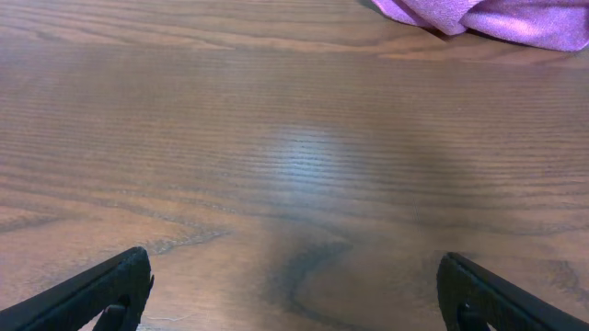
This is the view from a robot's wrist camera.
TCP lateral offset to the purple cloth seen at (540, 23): right: 22 cm
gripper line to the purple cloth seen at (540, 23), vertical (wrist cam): up: 8 cm
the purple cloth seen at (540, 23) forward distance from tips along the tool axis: 22 cm
